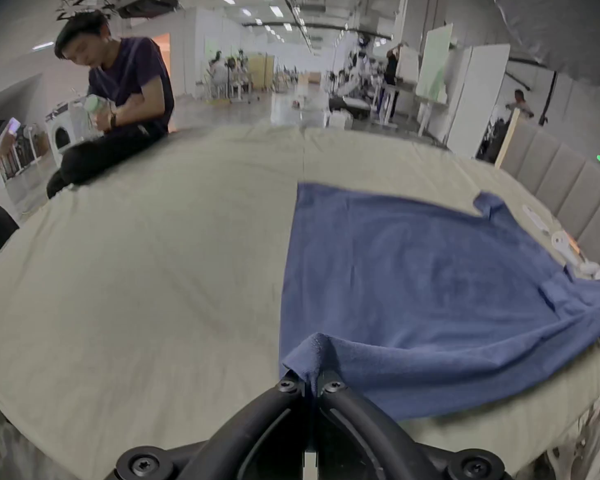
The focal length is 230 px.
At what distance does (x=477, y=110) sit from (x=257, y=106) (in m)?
3.777

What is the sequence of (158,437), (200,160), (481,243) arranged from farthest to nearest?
1. (200,160)
2. (481,243)
3. (158,437)

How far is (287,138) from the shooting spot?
763 mm

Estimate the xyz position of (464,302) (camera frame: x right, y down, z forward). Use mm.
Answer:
(237, 84, 272)

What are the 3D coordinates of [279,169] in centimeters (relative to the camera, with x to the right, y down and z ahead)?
(-4.8, -16.8, 54.5)

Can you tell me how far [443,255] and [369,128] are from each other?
3486 mm

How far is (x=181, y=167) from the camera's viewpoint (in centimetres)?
55.9

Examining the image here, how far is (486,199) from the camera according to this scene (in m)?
0.519

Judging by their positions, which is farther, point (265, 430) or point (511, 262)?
point (511, 262)

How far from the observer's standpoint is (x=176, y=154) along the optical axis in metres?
0.647

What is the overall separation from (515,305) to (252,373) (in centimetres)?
41.5

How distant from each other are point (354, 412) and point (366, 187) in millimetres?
501

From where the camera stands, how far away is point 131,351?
191mm

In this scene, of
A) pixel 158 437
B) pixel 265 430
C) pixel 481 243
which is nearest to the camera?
pixel 265 430

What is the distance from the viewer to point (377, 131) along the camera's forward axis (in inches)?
124.28

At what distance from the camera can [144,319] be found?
22.4 centimetres

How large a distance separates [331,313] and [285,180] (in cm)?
33.3

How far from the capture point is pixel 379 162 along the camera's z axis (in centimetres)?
65.6

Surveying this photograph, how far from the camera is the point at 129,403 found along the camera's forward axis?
14.8 cm

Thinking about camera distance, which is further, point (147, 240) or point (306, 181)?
point (306, 181)

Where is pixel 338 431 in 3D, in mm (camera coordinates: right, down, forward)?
(13, 66, 62)

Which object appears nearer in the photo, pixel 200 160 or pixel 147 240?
pixel 147 240

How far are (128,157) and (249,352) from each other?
84.9 centimetres
